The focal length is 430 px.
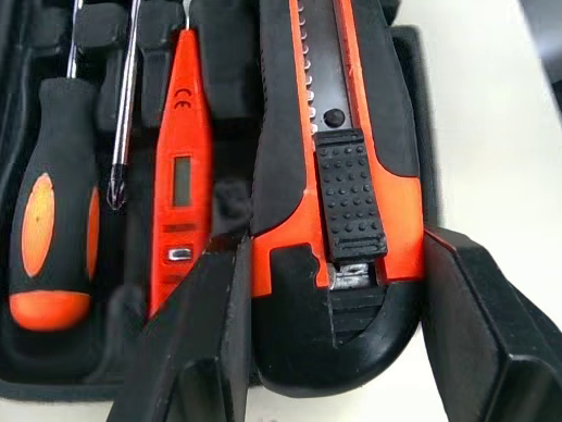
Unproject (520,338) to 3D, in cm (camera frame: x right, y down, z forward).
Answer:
(3.5, 1.9, 6.1)

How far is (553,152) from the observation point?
14.6 centimetres

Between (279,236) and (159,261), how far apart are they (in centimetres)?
4.6

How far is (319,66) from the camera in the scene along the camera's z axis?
113mm

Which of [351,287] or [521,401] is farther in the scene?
[351,287]

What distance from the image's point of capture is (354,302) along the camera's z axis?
0.292 feet

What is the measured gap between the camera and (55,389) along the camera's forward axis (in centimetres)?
10.9

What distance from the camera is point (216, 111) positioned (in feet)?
0.47

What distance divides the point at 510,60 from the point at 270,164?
4.65 inches

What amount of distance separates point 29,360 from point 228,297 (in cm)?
8.1

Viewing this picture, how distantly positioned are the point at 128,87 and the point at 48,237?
0.06 metres

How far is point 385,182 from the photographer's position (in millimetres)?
96

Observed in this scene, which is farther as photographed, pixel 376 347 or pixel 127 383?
pixel 376 347

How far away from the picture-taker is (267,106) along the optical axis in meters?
0.11

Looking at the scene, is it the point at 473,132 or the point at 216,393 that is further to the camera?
the point at 473,132

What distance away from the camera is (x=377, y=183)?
96 mm

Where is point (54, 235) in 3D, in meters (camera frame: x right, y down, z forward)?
(-0.066, 0.007, 0.127)
